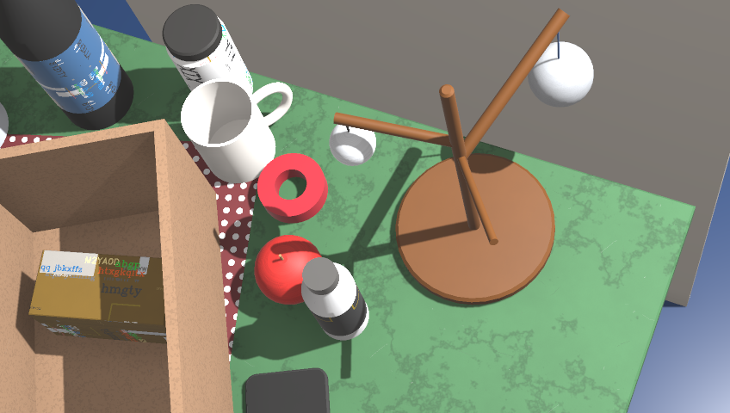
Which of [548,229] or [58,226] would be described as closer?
[548,229]

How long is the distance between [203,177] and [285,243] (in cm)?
11.5

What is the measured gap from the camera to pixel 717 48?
1196mm

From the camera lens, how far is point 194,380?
1034 mm

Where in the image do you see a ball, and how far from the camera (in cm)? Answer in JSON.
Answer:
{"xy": [352, 144], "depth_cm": 103.2}

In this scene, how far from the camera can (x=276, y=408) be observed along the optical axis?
1142mm

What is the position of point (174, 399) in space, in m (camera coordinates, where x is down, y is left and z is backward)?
(0.154, 0.152, -0.989)

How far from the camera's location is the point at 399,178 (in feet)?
3.993

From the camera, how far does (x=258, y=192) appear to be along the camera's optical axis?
3.982 feet

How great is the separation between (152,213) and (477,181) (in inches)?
12.79

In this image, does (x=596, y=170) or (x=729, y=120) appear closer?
(x=729, y=120)

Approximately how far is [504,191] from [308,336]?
231 millimetres

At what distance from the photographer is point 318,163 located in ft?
4.058

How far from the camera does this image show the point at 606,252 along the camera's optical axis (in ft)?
3.795

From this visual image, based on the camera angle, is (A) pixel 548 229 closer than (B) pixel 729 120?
Yes

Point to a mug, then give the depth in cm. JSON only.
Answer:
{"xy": [225, 120], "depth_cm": 125.8}

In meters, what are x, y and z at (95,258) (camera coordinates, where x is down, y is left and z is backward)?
(0.048, 0.250, -1.154)

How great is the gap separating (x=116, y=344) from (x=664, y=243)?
0.527 m

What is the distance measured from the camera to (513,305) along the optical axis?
3.778ft
